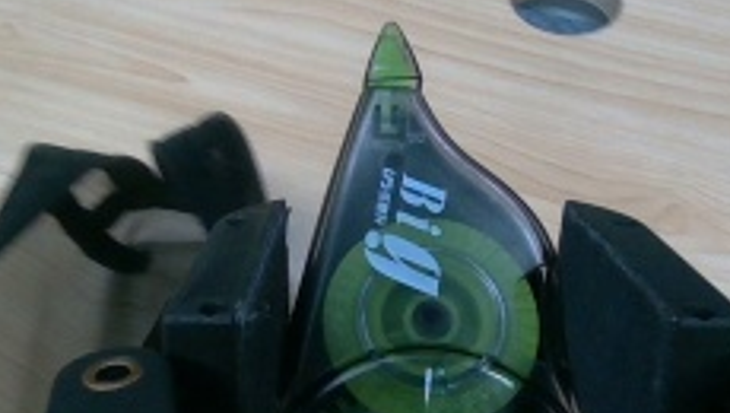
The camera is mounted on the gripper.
Measured from the camera, the point at [547, 14] is 322 mm away.
The camera is separated from the point at [455, 112] by 281 mm.
The photo places the point at [131, 255] at a depth of 246 mm.
